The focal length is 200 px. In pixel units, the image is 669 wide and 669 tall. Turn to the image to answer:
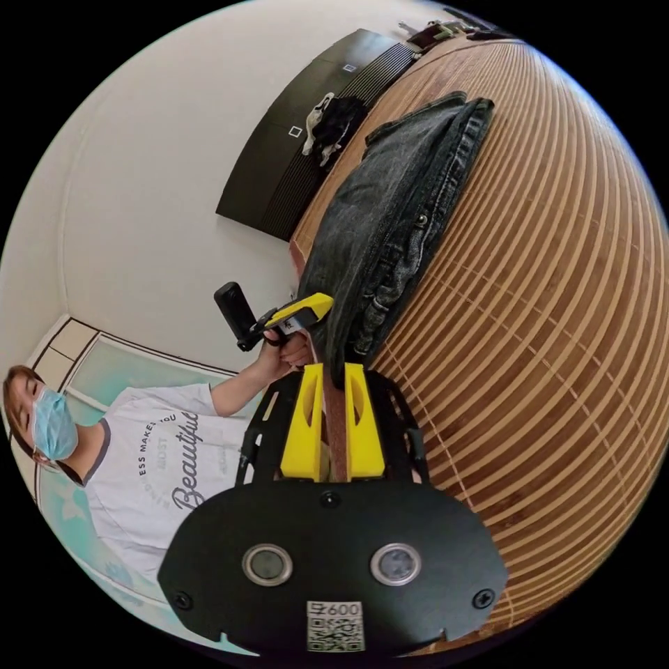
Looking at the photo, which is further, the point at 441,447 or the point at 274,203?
the point at 274,203

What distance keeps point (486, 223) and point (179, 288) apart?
2337 millimetres

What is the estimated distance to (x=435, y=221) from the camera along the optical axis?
0.202m

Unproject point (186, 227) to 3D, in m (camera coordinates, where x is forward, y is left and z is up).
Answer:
(1.255, 1.318, 1.007)

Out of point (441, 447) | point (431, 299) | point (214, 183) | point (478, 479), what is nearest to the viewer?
point (478, 479)

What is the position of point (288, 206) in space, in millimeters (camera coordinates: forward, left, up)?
(1302, 372, 1059)

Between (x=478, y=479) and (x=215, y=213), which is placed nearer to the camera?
(x=478, y=479)

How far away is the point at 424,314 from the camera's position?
21.9 centimetres

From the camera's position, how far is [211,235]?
54.20 inches

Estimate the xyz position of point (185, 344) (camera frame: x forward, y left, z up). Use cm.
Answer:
(207.1, 192.1, -3.6)

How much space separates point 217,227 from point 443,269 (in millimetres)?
1846

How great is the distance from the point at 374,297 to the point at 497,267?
15.0 centimetres

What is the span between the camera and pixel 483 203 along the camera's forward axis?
6.25 inches

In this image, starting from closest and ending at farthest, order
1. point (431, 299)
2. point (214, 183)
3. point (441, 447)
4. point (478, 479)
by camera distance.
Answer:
1. point (478, 479)
2. point (441, 447)
3. point (431, 299)
4. point (214, 183)

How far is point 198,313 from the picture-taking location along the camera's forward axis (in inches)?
72.30

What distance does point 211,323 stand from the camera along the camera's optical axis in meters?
1.955

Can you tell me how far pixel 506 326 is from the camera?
0.129 metres

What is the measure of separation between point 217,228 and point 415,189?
1801 mm

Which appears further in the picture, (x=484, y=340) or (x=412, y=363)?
(x=412, y=363)

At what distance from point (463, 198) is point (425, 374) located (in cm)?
23.7

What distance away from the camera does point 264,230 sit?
139.3 cm

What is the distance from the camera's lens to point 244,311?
0.385 meters

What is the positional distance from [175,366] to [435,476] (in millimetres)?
2969
